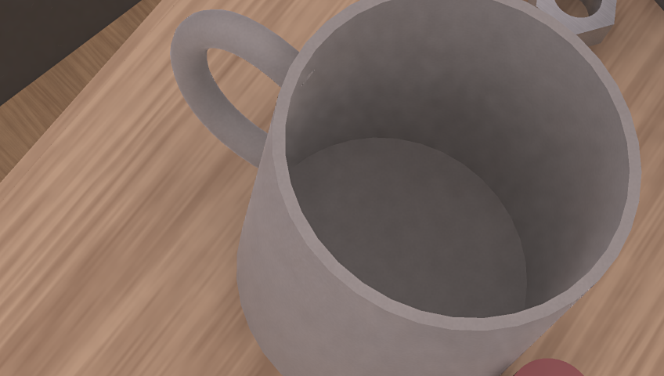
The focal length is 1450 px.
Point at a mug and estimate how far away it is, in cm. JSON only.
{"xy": [419, 182], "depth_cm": 44.0}
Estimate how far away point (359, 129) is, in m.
0.435
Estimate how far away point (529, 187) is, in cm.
42.0
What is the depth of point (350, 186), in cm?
43.6
